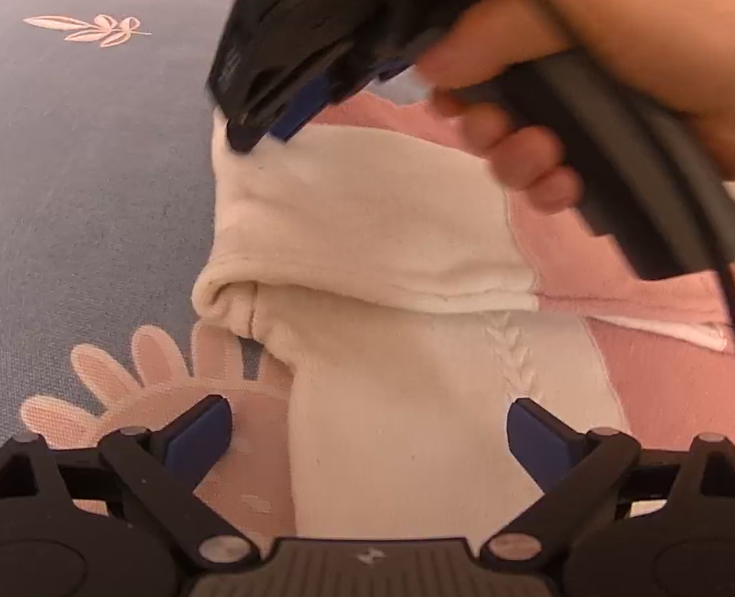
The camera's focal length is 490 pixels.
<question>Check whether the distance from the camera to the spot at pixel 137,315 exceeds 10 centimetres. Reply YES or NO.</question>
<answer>YES.</answer>
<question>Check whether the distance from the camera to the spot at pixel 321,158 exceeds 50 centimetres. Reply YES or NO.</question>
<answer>NO.</answer>
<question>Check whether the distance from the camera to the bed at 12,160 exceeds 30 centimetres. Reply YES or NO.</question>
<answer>NO.</answer>
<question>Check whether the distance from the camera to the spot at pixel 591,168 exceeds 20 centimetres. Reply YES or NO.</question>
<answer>NO.</answer>
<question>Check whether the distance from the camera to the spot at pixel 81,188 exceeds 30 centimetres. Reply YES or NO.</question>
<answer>NO.</answer>
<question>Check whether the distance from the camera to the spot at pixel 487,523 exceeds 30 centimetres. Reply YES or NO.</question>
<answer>NO.</answer>
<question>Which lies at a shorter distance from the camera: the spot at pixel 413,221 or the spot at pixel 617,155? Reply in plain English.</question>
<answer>Weighing the spot at pixel 413,221 against the spot at pixel 617,155 for camera distance, the nearer is the spot at pixel 617,155.</answer>
